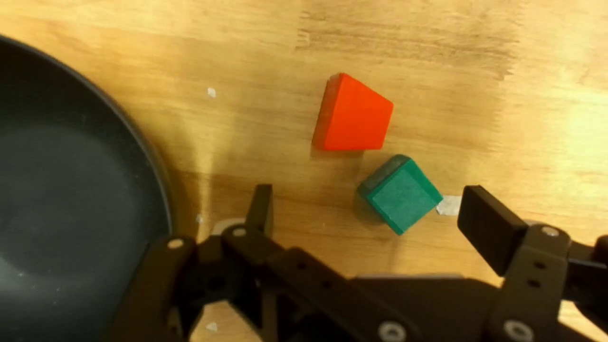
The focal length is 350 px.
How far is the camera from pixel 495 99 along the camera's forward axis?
0.22 metres

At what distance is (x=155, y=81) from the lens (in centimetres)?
20.3

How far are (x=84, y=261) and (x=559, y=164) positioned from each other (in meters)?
0.31

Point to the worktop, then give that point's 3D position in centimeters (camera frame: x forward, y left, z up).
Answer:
[251,95], at (20.8, 3.2, 4.6)

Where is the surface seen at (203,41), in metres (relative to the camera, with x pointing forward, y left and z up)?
(0.202, 0.059, 0.076)

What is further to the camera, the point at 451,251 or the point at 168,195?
the point at 451,251

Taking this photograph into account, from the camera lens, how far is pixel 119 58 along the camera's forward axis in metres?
0.20

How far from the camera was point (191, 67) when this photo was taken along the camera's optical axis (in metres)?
0.20

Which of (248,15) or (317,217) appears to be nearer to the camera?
(248,15)

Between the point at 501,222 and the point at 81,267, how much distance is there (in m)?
0.23

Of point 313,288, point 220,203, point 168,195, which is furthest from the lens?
point 220,203

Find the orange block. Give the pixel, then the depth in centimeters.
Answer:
(359, 118), 17.5 centimeters

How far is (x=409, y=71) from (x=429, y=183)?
0.07m

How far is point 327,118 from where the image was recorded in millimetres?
183

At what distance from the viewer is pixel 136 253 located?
0.21m

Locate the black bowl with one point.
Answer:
[71, 190]

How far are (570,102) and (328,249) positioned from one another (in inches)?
7.12

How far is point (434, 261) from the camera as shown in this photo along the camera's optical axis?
0.23 metres

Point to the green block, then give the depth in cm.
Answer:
(402, 195), 19.8 cm

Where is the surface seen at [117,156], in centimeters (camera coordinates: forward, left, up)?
(20.7, 11.2, 0.9)

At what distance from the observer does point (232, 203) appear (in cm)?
21.8
